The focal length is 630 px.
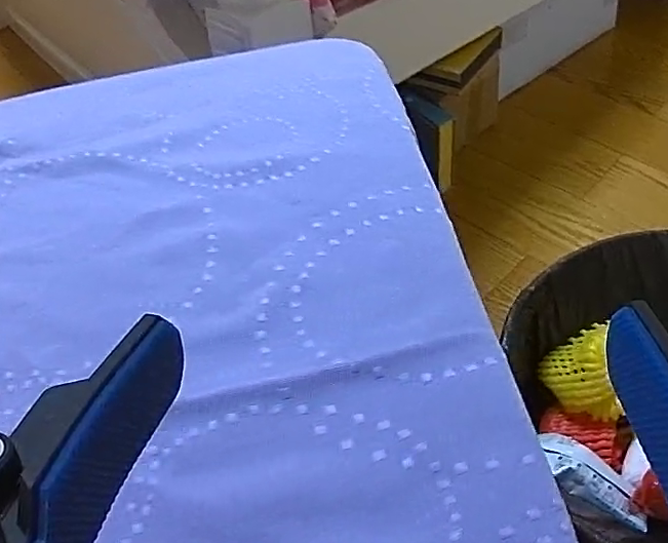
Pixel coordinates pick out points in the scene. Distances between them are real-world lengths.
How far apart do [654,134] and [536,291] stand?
103.6cm

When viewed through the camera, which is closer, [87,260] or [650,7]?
[87,260]

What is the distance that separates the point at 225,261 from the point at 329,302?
0.052 metres

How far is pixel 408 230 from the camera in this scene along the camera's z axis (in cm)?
26.5

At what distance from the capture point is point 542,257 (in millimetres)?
1028

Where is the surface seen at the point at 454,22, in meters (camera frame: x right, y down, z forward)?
(0.207, -0.429, 1.015)

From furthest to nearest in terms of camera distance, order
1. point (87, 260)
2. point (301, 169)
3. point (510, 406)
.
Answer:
point (301, 169) → point (87, 260) → point (510, 406)

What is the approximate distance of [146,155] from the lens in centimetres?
32.5

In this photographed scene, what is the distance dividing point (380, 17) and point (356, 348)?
768 millimetres

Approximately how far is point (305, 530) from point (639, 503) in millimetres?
256

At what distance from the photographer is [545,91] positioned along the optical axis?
53.59 inches

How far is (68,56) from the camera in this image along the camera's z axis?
1.486 metres

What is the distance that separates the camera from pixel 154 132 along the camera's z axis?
0.340m

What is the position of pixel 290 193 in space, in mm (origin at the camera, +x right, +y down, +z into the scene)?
(-20, -36, 290)

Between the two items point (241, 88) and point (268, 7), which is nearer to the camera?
point (241, 88)

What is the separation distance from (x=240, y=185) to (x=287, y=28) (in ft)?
1.588

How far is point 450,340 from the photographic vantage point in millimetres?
224

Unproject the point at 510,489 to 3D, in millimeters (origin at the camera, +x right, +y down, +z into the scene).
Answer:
(52, 69, 182)

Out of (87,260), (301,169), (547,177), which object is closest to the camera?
(87,260)

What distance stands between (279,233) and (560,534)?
168mm

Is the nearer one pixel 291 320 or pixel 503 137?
pixel 291 320

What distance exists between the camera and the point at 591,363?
0.378 metres

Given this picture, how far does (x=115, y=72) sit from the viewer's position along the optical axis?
120.4cm
